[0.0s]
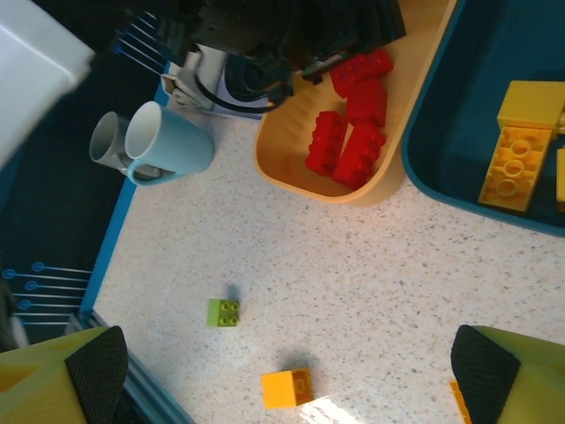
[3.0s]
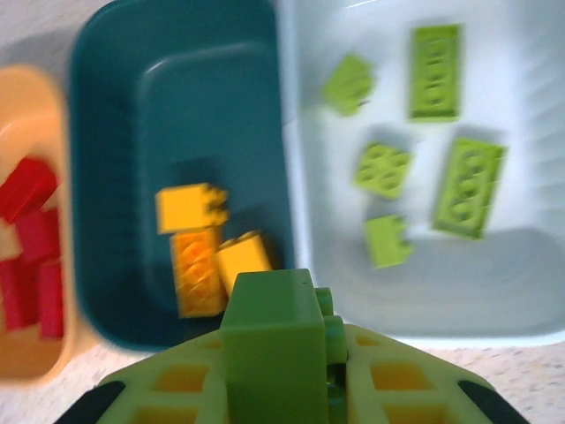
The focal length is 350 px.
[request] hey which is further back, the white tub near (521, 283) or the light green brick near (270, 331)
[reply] the white tub
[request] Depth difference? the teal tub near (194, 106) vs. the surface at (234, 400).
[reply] about 23.1 cm
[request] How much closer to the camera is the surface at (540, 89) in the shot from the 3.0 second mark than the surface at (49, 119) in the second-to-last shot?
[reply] 37.3 cm
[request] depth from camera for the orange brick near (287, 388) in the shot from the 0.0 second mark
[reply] about 32.6 cm
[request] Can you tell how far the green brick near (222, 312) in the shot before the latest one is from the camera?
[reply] about 40.7 cm
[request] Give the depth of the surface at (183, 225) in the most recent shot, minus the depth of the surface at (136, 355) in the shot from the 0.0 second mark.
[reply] -27.4 cm
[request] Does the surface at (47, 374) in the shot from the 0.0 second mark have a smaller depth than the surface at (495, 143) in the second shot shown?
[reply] yes
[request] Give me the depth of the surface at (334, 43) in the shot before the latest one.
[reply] about 25.6 cm
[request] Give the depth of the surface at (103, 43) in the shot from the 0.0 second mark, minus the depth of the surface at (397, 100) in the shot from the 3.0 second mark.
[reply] -7.9 cm
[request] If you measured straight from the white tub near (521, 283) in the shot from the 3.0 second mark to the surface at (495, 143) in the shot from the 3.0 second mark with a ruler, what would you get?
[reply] about 9.4 cm
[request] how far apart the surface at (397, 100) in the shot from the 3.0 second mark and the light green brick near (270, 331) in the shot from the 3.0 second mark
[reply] about 23.1 cm
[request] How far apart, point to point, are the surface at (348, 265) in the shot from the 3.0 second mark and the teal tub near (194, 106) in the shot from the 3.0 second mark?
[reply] about 18.2 cm
